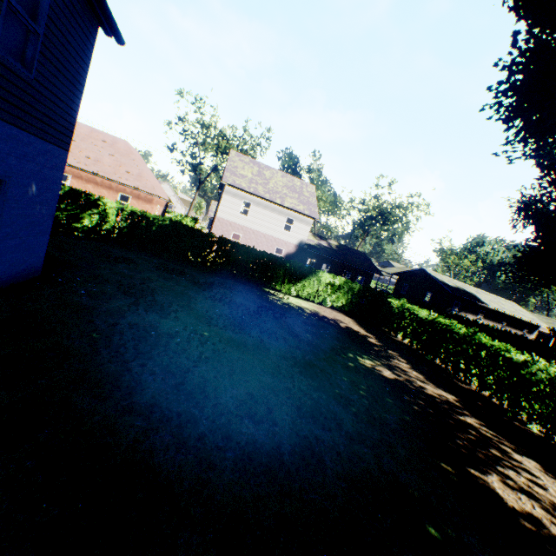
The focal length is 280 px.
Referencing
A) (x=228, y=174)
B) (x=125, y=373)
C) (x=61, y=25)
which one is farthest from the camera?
(x=228, y=174)

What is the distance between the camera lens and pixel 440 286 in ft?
129

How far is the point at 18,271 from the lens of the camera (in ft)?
22.4

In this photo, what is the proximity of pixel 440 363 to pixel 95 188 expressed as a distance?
99.2 ft

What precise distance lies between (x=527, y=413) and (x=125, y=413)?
39.2ft

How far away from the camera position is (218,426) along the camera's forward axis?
4.48 meters

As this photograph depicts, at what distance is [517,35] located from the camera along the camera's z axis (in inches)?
378

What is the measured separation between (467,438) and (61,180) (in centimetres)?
1264

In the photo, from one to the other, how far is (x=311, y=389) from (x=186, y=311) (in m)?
4.72

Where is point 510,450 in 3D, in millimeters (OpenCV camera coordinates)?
(6090, 4519, 7285)

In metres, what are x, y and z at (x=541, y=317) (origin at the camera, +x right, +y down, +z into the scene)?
(51.60, 7.74, 54.41)

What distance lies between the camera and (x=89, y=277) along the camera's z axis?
356 inches

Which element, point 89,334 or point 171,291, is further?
point 171,291

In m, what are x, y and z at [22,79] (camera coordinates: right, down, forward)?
(-4.73, -3.67, 5.14)

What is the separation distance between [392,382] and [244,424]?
247 inches

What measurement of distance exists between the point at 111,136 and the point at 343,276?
1164 inches

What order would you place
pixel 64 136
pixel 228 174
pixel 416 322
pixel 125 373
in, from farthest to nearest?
pixel 228 174
pixel 416 322
pixel 64 136
pixel 125 373

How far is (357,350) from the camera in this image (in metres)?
11.5

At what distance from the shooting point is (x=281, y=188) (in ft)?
104

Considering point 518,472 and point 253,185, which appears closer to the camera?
point 518,472

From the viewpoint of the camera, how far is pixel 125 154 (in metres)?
28.3

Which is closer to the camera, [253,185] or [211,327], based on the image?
[211,327]

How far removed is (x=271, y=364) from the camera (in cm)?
739
